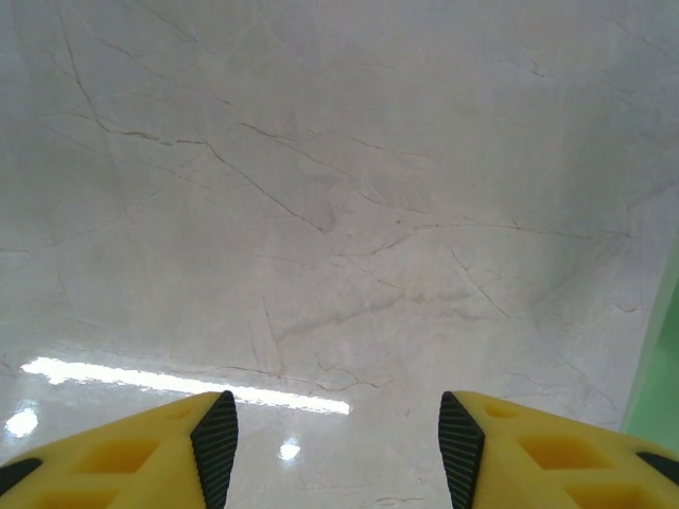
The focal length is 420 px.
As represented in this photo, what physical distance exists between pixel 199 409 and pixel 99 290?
0.096 meters

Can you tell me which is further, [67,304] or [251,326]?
[251,326]

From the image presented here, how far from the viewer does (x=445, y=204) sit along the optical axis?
20.5cm

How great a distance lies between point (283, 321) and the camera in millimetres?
182

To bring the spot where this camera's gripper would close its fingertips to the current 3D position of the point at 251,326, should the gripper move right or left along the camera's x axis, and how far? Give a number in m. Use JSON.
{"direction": "left", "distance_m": 0.035}

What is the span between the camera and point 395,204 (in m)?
0.194

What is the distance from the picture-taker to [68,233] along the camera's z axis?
145mm

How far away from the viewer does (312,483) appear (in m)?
0.201

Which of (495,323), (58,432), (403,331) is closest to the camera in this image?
(58,432)

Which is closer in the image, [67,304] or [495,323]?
[67,304]

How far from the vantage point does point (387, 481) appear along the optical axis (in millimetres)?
220

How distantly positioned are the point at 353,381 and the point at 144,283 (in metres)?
0.105

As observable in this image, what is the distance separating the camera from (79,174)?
0.143 metres

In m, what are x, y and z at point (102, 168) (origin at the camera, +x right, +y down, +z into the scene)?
(-0.081, -0.031, 0.145)

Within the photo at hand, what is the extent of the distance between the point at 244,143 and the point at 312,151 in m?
0.028

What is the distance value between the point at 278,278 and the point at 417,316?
76 mm

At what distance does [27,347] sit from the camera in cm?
14.5

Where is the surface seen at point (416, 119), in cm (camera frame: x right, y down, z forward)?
(3.8, -6.3, 19.1)

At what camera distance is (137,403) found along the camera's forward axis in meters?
0.163

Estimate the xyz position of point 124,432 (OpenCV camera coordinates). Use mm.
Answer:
(-36, 30, 71)

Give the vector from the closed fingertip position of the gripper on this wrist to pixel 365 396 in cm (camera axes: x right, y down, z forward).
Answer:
(1.5, 3.4, 11.3)

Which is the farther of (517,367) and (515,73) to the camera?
(517,367)

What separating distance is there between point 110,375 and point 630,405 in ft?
1.108

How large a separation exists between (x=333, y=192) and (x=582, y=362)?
0.209 meters

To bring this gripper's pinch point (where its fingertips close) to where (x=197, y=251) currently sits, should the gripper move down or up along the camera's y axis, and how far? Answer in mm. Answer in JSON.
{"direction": "up", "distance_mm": 37}

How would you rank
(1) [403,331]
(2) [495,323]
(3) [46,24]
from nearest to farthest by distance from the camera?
(3) [46,24] → (1) [403,331] → (2) [495,323]

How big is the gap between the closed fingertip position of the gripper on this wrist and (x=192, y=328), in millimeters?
94
